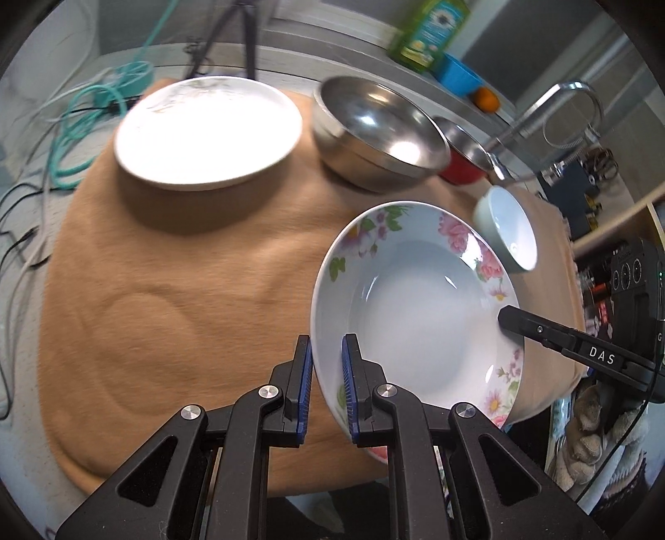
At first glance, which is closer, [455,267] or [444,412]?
[444,412]

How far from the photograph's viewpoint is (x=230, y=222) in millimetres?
186

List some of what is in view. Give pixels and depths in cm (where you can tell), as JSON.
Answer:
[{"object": "tan mat", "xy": [174, 270], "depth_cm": 16.0}, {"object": "faucet", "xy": [552, 108]}, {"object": "dish soap bottle", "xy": [432, 33]}, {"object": "large steel bowl", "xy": [378, 133], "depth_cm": 24.6}, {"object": "white plate", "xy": [207, 128], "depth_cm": 21.0}, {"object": "red bowl", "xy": [464, 155], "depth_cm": 25.5}]

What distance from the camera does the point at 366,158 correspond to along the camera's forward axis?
0.18m

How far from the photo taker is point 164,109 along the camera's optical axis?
0.19 m

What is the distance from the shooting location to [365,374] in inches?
3.45

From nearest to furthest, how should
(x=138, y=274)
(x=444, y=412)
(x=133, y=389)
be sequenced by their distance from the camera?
(x=444, y=412) < (x=133, y=389) < (x=138, y=274)

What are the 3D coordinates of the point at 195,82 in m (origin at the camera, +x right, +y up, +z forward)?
(-0.153, 0.220, 0.200)

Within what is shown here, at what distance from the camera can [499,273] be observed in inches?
6.85

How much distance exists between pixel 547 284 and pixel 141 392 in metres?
0.59

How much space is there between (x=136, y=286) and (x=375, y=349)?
171 mm

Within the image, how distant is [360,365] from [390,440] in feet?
0.11

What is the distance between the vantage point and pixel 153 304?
14.8 centimetres

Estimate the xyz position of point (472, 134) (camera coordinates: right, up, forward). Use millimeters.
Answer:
(344, 335, 471)

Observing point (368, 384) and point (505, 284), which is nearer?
point (368, 384)

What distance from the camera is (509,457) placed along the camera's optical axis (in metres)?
0.04

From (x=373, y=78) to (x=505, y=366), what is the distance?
492 mm

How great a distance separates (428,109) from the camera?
42.6cm
